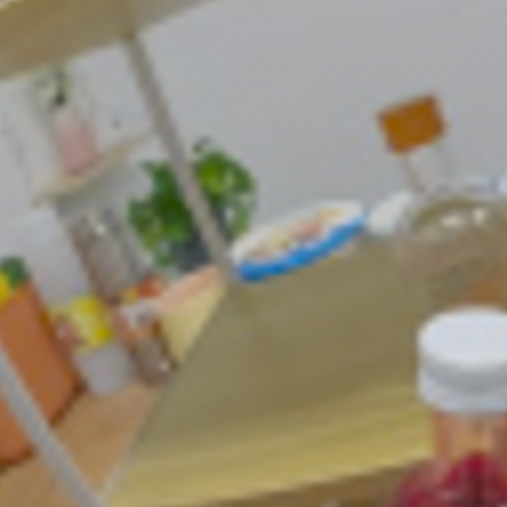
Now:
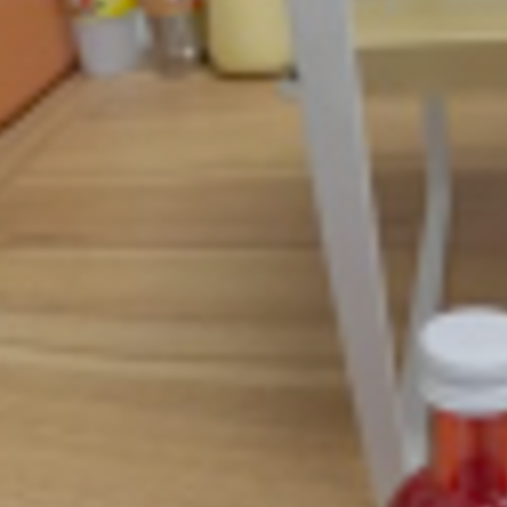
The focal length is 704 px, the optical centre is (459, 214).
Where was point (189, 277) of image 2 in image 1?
out of view
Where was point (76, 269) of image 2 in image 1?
out of view
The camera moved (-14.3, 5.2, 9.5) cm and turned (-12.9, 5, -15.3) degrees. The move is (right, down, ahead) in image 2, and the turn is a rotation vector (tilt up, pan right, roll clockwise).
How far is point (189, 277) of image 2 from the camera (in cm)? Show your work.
Match in image 1: out of view, so can't triangulate
Depth by eye: about 32.9 cm
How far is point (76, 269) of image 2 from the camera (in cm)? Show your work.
Match in image 1: out of view, so can't triangulate
Depth by eye: about 33.8 cm
